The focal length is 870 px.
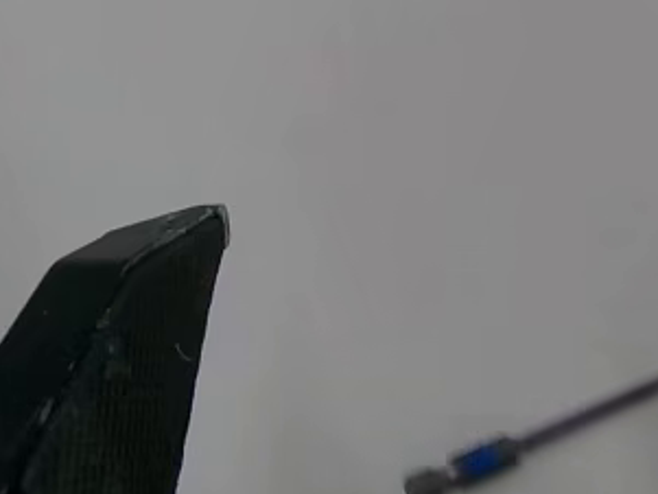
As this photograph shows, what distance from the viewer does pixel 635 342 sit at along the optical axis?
0.680ft

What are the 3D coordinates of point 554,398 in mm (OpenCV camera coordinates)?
(53, 35, 203)

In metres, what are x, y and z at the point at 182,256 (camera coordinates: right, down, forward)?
(-0.014, 0.001, 0.089)

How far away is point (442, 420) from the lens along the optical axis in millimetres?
199

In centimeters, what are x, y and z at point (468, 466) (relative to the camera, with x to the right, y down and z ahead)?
(3.1, 4.8, 19.6)

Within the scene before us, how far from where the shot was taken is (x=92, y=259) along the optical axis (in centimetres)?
8.1

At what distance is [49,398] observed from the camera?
6.6 centimetres

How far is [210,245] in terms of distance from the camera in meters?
0.10

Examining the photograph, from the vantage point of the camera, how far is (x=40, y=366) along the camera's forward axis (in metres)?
0.07

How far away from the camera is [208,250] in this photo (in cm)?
9.7

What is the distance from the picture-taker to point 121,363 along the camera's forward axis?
0.07m

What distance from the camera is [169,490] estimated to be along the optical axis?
0.289 feet
